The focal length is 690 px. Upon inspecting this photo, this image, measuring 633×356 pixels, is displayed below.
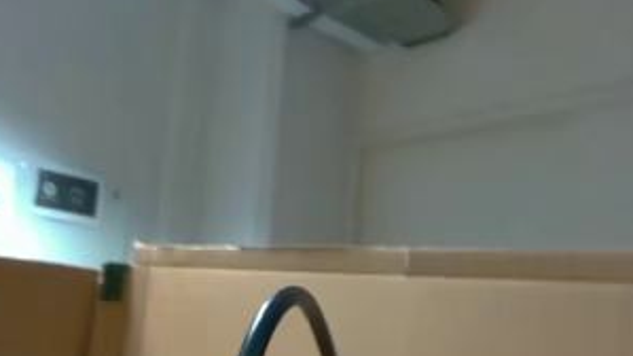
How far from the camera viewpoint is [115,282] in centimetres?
104.8

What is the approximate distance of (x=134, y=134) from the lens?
8.467 feet

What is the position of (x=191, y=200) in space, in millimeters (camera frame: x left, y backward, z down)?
(505, -2719, 90)

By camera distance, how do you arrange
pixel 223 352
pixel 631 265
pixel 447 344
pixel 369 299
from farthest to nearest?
pixel 223 352, pixel 369 299, pixel 447 344, pixel 631 265

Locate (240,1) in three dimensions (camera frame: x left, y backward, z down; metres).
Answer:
(0.316, -2.812, -0.713)

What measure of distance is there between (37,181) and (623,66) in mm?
1892

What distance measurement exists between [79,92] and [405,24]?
122.1cm

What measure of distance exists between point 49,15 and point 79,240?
0.808m

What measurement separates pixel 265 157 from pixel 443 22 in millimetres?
804

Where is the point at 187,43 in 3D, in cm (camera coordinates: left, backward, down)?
(52.8, -277.6, -54.2)

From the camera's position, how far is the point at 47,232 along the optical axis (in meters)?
2.292

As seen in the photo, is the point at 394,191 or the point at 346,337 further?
the point at 394,191

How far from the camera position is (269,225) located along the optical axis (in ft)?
8.169

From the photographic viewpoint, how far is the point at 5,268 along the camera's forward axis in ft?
3.072

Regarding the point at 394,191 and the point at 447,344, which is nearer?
the point at 447,344

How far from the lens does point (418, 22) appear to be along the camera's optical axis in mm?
2601

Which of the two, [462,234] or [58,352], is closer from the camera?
[58,352]

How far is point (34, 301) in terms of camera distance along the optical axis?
956 millimetres

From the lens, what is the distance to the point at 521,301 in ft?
2.288

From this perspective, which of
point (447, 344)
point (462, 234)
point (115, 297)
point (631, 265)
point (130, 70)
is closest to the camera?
point (631, 265)

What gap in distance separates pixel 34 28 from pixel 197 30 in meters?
0.689

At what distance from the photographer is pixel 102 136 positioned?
2484mm

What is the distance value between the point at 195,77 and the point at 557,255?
2.267m
